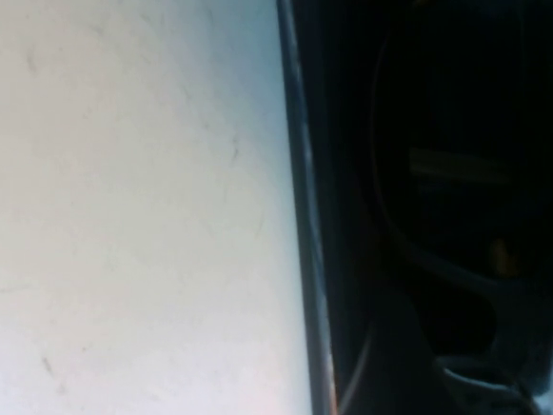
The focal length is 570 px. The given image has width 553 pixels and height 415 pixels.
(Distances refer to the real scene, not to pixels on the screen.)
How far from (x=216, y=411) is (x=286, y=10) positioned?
0.336 ft

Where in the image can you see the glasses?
[455,185]

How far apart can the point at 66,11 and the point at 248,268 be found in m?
0.071

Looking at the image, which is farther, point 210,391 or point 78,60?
point 210,391

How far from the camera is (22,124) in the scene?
0.428 ft

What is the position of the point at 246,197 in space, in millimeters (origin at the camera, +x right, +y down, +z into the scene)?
(-7, -2, 136)

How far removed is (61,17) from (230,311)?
0.078 m

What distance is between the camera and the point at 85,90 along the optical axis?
12.8cm

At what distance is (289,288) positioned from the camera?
0.143 meters

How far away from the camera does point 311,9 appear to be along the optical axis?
0.396 ft

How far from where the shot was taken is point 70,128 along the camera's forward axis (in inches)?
5.15

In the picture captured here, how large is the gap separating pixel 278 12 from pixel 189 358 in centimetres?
8.7

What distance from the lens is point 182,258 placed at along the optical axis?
140 millimetres

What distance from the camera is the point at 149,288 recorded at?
0.142m

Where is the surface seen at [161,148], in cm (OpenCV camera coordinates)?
(-2.7, -1.4, 13.2)

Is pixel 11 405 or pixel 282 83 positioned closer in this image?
pixel 282 83

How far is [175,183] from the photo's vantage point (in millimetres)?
135

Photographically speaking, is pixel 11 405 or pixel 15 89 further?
pixel 11 405
